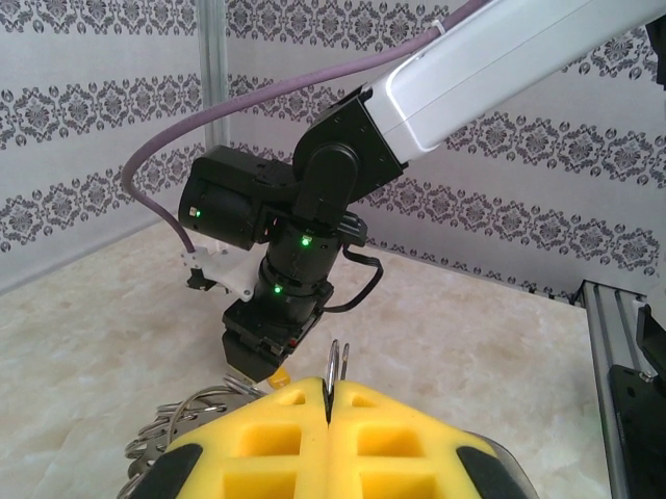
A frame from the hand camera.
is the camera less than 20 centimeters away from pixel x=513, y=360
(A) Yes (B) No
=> B
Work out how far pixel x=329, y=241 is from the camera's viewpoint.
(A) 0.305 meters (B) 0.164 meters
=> A
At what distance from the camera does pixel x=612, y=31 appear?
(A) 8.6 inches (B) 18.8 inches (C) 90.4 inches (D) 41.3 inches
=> A
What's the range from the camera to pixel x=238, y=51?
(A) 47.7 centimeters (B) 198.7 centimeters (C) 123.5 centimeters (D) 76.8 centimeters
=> D
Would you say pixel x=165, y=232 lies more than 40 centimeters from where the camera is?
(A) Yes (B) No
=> A
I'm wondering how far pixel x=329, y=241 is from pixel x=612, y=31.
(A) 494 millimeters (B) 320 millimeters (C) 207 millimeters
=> C
